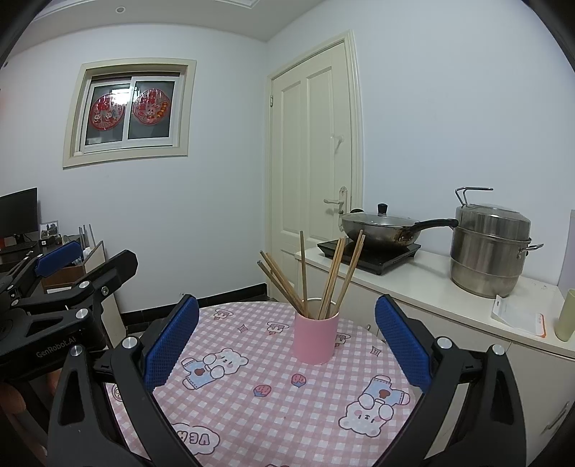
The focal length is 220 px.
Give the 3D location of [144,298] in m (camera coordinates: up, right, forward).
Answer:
(-0.510, -1.127, 1.458)

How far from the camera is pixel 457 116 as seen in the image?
24.83 inches

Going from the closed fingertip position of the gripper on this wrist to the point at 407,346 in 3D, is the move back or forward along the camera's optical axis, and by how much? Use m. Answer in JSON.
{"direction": "back", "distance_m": 0.054}

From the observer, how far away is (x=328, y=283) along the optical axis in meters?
0.422

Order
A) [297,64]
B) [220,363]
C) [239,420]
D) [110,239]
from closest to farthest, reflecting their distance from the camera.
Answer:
[239,420] < [220,363] < [110,239] < [297,64]

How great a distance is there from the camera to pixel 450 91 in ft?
2.021

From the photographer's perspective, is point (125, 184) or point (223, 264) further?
point (223, 264)

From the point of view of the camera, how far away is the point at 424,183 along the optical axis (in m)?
0.834

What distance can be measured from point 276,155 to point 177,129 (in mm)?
839

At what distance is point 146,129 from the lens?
1.327 m

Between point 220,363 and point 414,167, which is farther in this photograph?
point 414,167

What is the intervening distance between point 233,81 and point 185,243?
4.661 feet

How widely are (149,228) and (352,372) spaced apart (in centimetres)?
159.5

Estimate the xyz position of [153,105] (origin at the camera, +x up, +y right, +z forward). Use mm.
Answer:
(1022, -1050, 1309)

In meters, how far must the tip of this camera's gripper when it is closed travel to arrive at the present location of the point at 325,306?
0.302

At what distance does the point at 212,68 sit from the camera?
1418mm

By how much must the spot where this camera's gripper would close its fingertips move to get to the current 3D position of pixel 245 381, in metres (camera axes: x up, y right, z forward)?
(-0.220, -0.073, 0.193)

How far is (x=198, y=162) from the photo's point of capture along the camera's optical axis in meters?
1.556

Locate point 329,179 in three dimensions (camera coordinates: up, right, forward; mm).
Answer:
(334, 263, 1304)

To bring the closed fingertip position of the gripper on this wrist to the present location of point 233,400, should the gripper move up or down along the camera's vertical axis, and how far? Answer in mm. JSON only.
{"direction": "down", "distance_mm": 230}

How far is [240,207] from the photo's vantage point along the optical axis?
5.981ft

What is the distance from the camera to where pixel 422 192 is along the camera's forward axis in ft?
2.799

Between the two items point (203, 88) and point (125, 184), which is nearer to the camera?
point (125, 184)

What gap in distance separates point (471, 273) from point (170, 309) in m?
1.932

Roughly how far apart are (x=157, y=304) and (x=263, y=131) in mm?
1718

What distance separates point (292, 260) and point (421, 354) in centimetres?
167.0

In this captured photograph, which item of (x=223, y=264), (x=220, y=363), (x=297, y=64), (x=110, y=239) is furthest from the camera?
(x=223, y=264)
